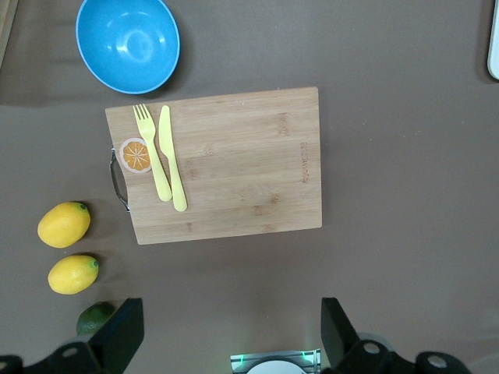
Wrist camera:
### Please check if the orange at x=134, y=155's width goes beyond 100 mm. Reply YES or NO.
NO

